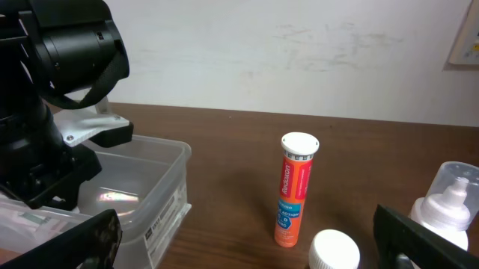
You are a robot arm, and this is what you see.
(1) Is it a move to the right to line the TCP up with the white bottle at (x=444, y=210)?
Solution: Yes
(2) how much sideways and how much vertical for the gripper to target the white cap at (x=333, y=250)
Roughly is fine.
Solution: Right by 6cm, down by 6cm
(3) distance from fingertips to the container at (x=300, y=144)? Roughly is fine.
Solution: ~14cm
(4) How far ahead of the fingertips, in the direction they point, is the white cap at (x=333, y=250)? Roughly is fine.
Solution: ~4cm
